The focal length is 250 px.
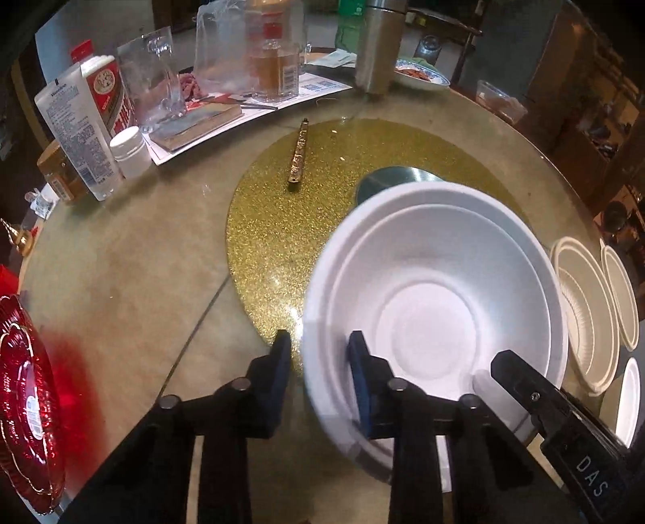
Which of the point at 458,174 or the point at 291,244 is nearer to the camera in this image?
the point at 291,244

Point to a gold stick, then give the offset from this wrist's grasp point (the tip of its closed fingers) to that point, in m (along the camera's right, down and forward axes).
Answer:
(298, 157), offset (-0.019, -0.140, 0.079)

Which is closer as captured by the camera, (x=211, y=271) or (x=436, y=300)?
(x=436, y=300)

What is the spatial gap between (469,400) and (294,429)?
11.9cm

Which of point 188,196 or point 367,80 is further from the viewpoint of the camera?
point 367,80

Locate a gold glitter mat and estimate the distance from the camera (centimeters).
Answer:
(302, 225), 18.5 centimeters

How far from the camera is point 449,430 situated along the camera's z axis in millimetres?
60

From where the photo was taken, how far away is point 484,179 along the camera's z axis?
239 mm

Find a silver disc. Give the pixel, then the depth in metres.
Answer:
(386, 179), 0.209 metres

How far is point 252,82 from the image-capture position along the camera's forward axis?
0.257 metres

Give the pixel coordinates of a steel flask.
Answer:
[374, 44]

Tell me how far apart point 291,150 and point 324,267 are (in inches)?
6.90

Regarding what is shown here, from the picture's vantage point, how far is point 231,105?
0.245 m

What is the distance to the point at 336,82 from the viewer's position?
32.4 centimetres

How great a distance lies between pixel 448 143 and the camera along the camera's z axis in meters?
0.265

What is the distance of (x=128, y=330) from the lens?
15.7cm

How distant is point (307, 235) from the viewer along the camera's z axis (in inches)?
7.15

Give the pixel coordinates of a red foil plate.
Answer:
[24, 403]

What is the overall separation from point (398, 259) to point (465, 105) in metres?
0.544

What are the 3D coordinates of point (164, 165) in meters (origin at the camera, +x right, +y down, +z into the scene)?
(-0.192, -0.133, 0.243)

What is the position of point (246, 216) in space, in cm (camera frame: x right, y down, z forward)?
(-5.8, -4.5, 18.7)

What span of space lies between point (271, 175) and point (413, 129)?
203 mm
